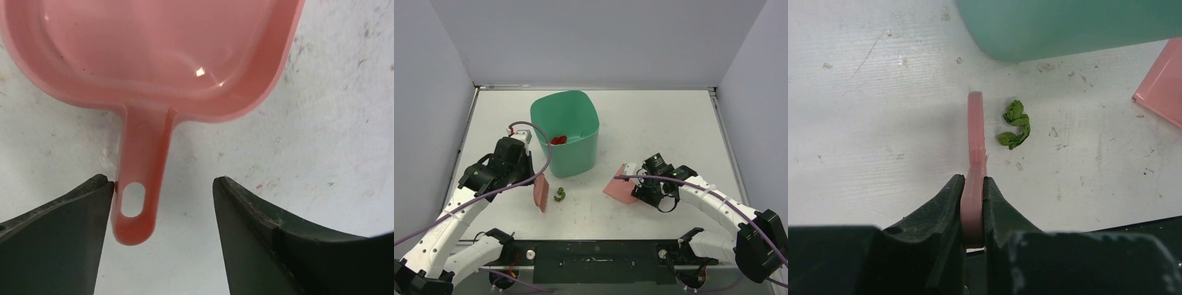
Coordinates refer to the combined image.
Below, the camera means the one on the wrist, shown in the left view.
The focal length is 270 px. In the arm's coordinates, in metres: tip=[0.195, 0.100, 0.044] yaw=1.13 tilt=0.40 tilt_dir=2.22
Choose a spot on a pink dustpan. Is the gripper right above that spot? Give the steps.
Pink dustpan: pixel (147, 49)
Where the gripper would land: (159, 173)
Offset right in the image ≈ 0.000 m
Offset up in the image ≈ 0.064 m
Image right, in the arm's axes = (cos(yaw), sin(yaw)) = (cos(1.13), sin(1.13)) = (0.427, 0.904)
Image up, in the arm's axes = (-sin(yaw), cos(yaw)) = (-0.904, 0.427)
Move = offset right × image right + offset up × image up = 0.000 × (0.427, 0.904) + 0.064 × (-0.904, 0.427) = (-0.058, 0.027) m
Target = tip + move = (0.195, 0.100) + (-0.058, 0.027) = (0.137, 0.127) m
Length of the move = √((-0.058)² + 0.027²) = 0.064 m
Lined up (within 0.02 m)? 0.064 ≥ 0.02, so no
